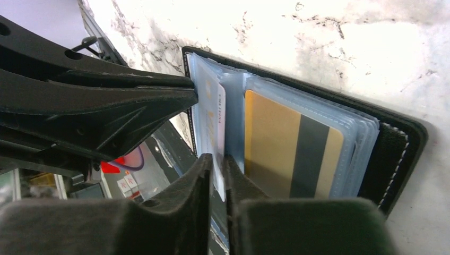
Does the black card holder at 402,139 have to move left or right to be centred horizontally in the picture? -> Left.
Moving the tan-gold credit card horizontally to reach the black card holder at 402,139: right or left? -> Right.
